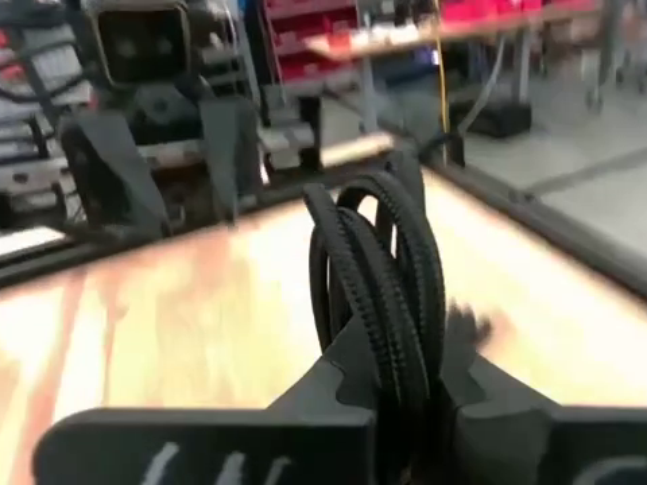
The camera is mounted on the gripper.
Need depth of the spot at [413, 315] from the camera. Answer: 7.8 cm.
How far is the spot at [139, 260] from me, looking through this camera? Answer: 60.1 cm.
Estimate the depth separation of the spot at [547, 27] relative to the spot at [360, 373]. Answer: 341.7 cm.
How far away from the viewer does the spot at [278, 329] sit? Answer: 44.0 cm.
